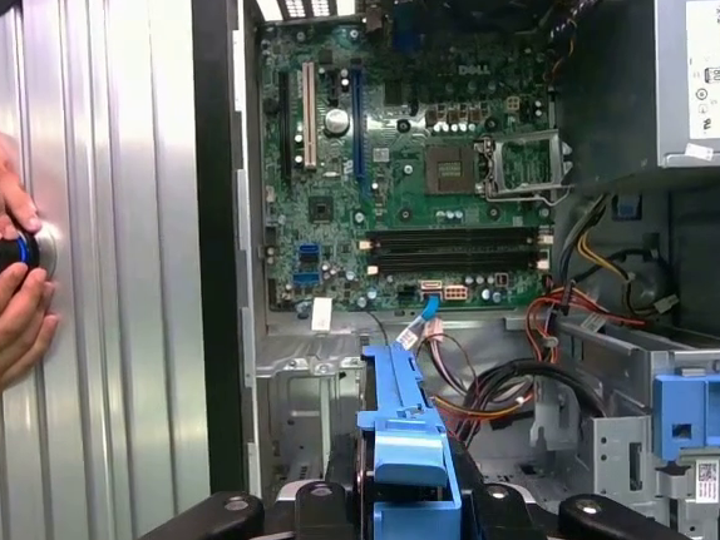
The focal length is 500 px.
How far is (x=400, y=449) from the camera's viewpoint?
0.385 feet

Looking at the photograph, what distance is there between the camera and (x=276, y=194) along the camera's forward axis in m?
0.422

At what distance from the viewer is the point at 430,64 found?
0.417 meters

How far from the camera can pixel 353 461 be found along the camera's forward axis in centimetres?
12.8

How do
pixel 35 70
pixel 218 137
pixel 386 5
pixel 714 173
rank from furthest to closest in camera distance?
pixel 35 70 → pixel 386 5 → pixel 714 173 → pixel 218 137

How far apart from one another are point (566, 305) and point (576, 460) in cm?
12.3

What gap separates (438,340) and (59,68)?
410 mm

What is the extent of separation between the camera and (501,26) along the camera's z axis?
36.9 centimetres

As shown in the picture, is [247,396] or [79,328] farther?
[79,328]

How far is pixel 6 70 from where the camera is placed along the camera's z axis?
437 millimetres

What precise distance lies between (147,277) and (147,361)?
2.99 inches

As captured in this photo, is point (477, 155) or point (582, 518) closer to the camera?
point (582, 518)

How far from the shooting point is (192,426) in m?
0.450

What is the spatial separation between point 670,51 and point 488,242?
18.7 centimetres

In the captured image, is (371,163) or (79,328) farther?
(79,328)

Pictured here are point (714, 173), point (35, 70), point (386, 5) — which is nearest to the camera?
point (714, 173)

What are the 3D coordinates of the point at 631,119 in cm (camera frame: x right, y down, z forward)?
(16.9, -9.4, 30.4)

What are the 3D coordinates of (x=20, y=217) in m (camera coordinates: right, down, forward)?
(-0.289, -0.045, 0.421)

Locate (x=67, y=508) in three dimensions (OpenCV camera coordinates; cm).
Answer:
(-26.8, 21.9, 45.4)

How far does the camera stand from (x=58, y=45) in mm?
437

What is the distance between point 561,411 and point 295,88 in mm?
340

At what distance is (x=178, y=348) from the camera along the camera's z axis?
44.8 cm

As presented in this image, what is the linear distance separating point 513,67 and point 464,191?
0.113m
